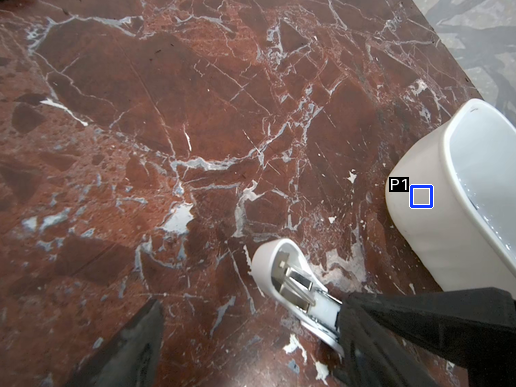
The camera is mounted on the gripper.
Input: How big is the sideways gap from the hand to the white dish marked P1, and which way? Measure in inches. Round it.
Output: 5 right
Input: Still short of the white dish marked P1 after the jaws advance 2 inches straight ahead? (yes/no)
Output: yes
